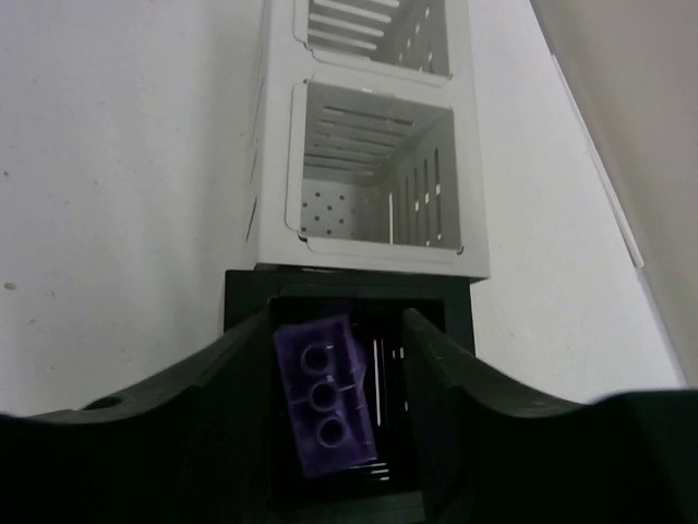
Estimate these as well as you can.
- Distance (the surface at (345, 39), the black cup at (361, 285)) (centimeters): 19.7
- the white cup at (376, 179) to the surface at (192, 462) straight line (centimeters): 24.5
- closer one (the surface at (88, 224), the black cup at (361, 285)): black cup at (361, 285)
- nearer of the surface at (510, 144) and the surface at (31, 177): surface at (31, 177)
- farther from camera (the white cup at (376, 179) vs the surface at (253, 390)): white cup at (376, 179)
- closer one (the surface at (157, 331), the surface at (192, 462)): surface at (192, 462)
